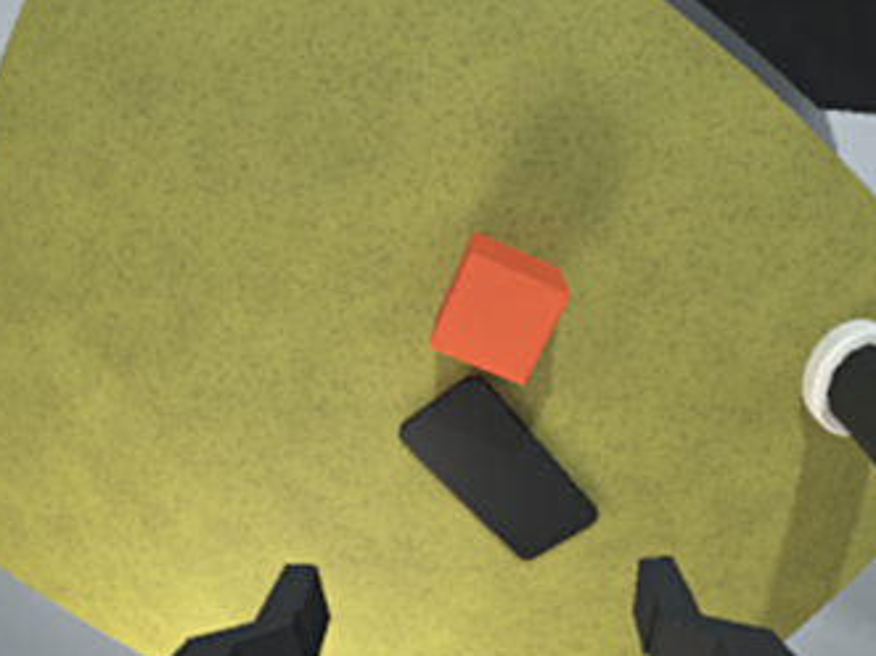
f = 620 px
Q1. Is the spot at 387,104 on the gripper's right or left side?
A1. left

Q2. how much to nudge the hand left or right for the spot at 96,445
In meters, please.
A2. left: 0.335 meters

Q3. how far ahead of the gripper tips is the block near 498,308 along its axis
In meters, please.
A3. about 0.208 meters

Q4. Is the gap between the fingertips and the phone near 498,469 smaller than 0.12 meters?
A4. no

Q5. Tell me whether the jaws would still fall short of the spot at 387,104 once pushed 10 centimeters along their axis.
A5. yes

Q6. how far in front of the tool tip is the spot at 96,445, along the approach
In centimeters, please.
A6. about 26.6 centimeters

